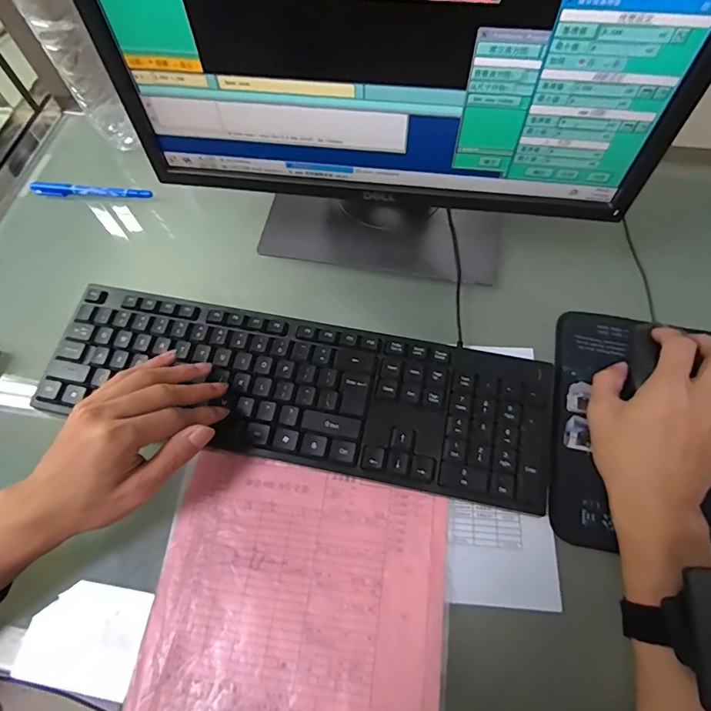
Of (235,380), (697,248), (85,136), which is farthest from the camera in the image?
(85,136)

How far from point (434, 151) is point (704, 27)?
0.550 ft

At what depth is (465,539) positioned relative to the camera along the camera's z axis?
340mm

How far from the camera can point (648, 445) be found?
1.038ft

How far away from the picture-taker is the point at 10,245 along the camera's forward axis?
1.611 feet

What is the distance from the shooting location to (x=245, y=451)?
0.363m

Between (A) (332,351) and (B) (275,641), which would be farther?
(A) (332,351)

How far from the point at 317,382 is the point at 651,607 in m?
0.276

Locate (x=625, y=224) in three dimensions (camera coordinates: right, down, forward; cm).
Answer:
(28.5, -13.8, 46.8)

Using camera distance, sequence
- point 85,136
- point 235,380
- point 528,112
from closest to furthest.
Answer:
point 528,112 → point 235,380 → point 85,136

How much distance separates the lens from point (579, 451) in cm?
36.3

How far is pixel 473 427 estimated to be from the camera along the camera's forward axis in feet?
1.163

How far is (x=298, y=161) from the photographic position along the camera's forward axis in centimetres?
37.2

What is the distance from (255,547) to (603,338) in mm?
351

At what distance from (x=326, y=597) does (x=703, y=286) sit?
48.1cm

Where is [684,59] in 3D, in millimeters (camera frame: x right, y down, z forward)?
(198, -178, 267)

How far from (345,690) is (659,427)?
0.282 meters

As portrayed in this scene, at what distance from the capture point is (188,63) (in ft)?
1.020

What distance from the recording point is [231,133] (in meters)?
0.355

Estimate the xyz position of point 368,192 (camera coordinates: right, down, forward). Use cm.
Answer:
(1.2, -14.0, 38.2)

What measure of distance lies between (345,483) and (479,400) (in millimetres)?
128

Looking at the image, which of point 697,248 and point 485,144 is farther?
point 697,248

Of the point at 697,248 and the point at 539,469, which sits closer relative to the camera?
the point at 539,469
